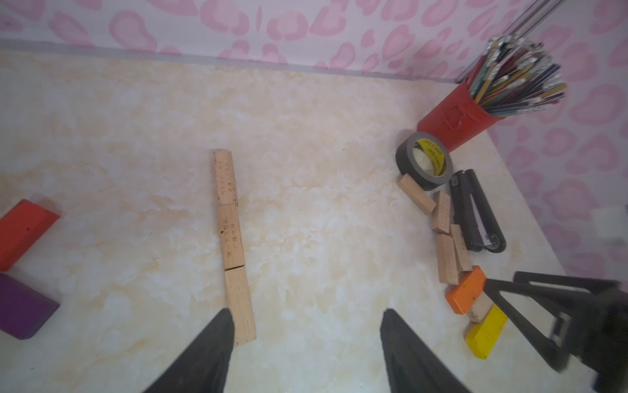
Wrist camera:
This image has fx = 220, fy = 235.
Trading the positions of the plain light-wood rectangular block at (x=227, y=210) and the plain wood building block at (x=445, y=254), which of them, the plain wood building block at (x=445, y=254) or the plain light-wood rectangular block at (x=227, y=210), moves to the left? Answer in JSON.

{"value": "the plain wood building block"}

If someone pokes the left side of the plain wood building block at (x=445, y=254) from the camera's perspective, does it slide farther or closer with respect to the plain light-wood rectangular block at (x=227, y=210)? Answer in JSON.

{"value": "farther"}

